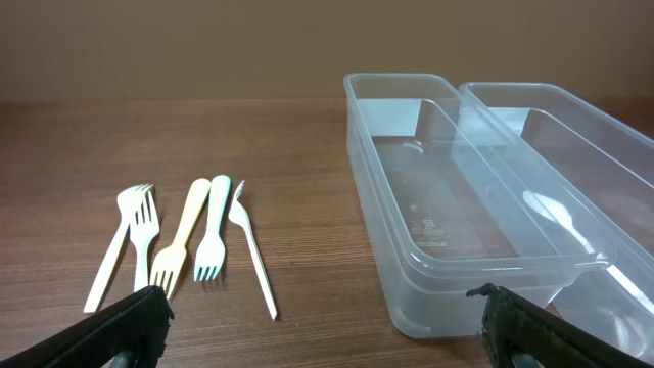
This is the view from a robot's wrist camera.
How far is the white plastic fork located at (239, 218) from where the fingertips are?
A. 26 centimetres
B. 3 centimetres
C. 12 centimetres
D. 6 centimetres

A

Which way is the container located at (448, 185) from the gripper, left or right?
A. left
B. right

B

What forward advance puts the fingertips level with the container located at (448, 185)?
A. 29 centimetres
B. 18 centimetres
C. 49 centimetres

A

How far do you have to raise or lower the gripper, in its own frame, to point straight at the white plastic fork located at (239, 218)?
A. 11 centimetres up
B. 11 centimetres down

B

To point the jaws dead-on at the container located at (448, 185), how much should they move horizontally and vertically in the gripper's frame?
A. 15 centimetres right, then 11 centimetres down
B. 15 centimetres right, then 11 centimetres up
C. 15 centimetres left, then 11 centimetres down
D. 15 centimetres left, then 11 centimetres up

A

